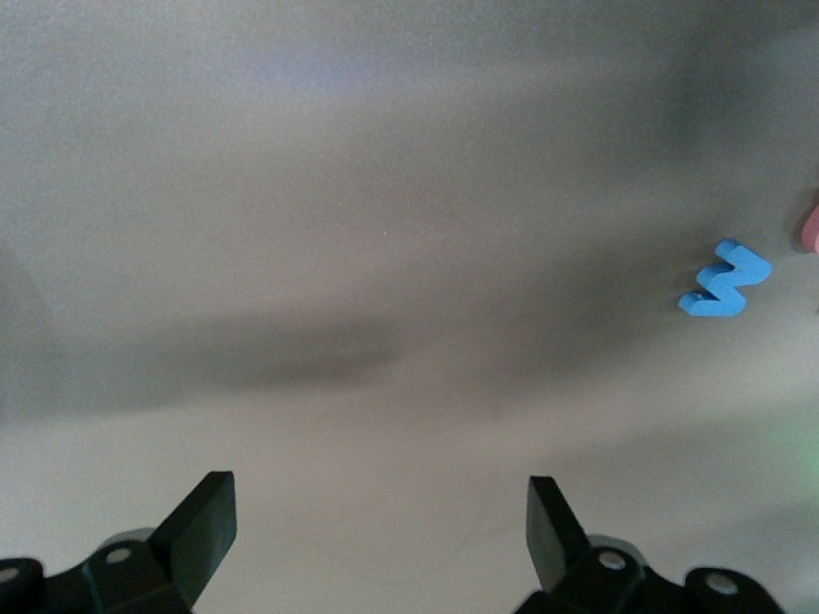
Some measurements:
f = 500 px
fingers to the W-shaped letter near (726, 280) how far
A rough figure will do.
roughly 19 centimetres
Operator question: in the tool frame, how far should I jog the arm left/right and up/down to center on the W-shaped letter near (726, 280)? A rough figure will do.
right 16 centimetres; up 7 centimetres
